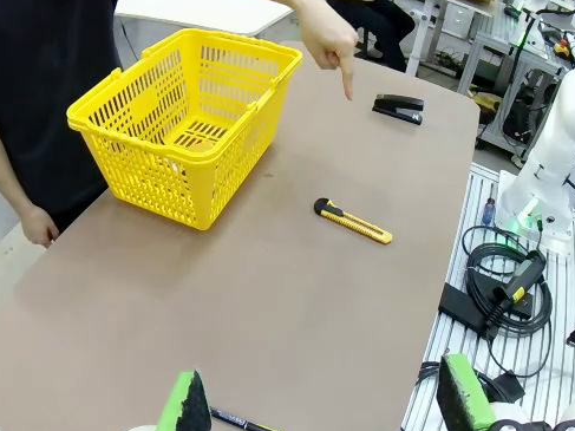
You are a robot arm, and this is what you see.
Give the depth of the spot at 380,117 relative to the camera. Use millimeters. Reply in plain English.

The spot at 380,117 is at a depth of 956mm.

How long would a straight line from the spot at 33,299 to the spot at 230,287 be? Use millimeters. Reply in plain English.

The straight-line distance between the spot at 33,299 and the spot at 230,287 is 309mm.

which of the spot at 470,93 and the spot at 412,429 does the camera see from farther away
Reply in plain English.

Comparing the spot at 412,429 and the spot at 470,93, the more distant object is the spot at 470,93.

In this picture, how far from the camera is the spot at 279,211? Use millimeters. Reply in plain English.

Seen from the camera, the spot at 279,211 lies at a depth of 723mm.

